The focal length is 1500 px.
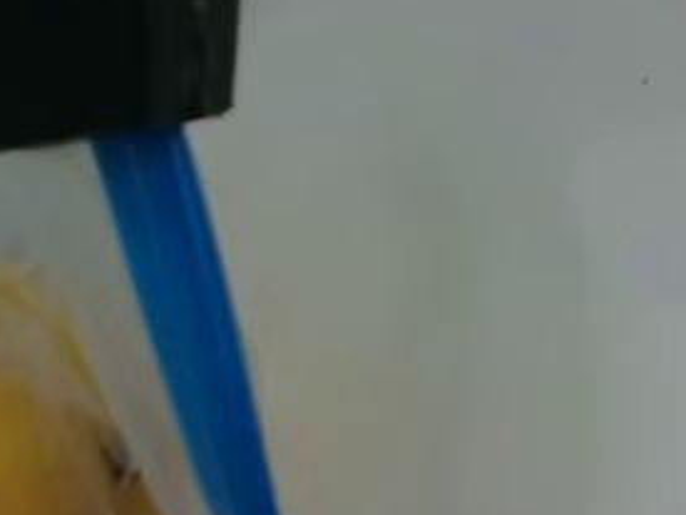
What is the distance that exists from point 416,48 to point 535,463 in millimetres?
84

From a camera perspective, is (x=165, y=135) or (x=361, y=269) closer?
(x=165, y=135)

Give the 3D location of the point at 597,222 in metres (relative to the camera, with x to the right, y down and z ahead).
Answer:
(0.045, -0.006, 0.268)

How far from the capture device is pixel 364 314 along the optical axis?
0.290 m

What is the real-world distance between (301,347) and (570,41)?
0.077 meters

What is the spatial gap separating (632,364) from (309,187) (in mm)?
77

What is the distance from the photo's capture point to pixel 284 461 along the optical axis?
0.964 ft

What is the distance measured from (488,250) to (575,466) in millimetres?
43

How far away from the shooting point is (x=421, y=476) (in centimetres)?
27.7

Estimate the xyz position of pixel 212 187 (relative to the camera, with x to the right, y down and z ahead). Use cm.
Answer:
(-2.7, -1.5, 31.6)

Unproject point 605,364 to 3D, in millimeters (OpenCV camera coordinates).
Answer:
(45, 19, 262)

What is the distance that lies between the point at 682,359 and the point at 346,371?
0.066 m

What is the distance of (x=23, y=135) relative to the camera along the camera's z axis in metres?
0.128

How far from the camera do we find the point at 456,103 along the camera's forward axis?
0.944 ft

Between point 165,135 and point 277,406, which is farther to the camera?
point 277,406

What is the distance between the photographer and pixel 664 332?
258mm

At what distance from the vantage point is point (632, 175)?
0.873ft

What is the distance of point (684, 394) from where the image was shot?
10.00 inches

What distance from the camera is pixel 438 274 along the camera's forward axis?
0.283 metres

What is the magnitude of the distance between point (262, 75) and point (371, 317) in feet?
0.195
